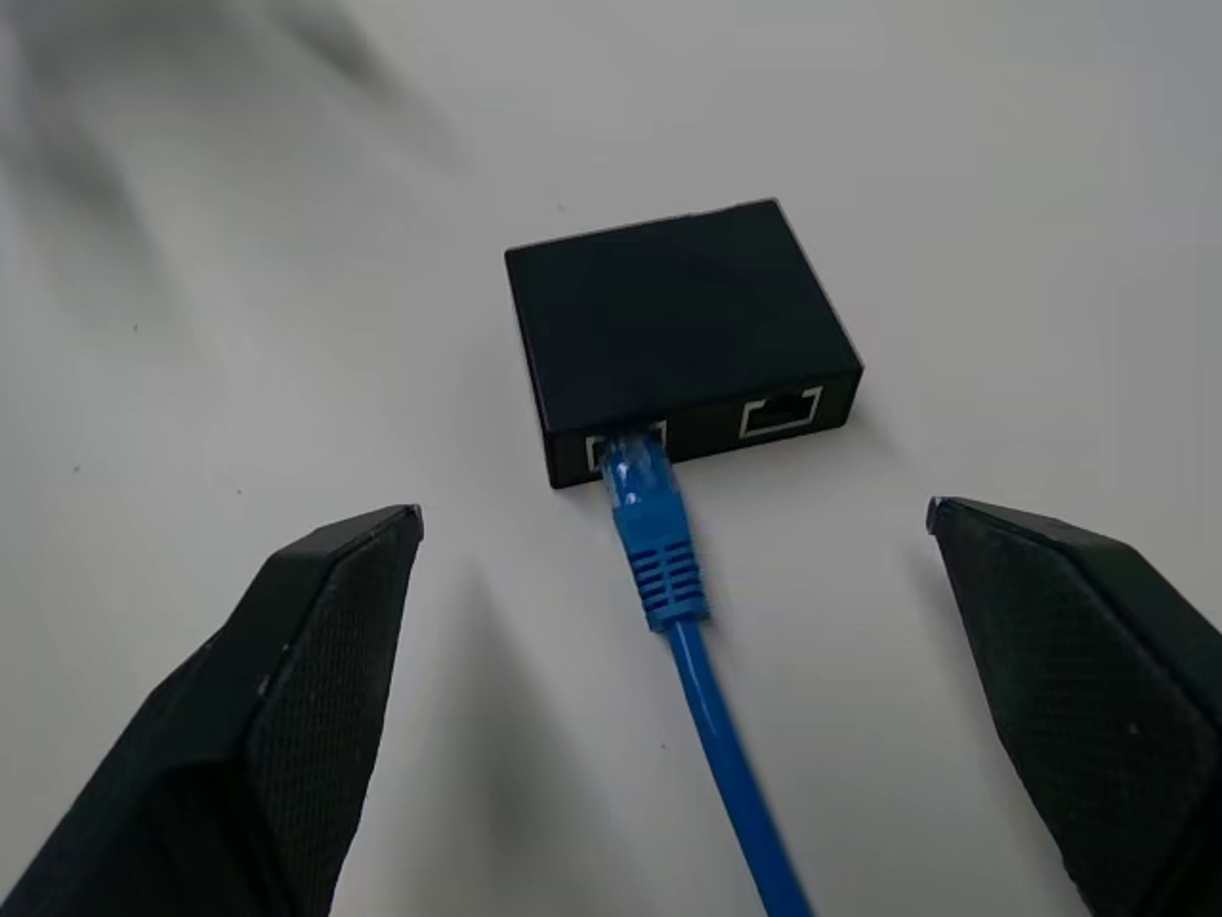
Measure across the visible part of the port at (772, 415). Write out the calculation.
Physical size ≈ 1.4 cm
Endpoints: (742, 422), (818, 405)
Size in the image = √((818 − 742)² + (422 − 405)²) = 78 px
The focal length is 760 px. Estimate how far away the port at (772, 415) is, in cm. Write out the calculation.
Distance = focal length × physical size / size in the image = 760 × 1.4 / 78 = 13.6 cm
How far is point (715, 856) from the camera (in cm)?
10.4
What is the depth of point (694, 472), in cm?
13.8
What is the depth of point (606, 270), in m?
0.142
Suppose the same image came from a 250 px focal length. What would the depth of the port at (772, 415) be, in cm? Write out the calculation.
Distance = focal length × physical size / size in the image = 250 × 1.4 / 78 = 4.5 cm
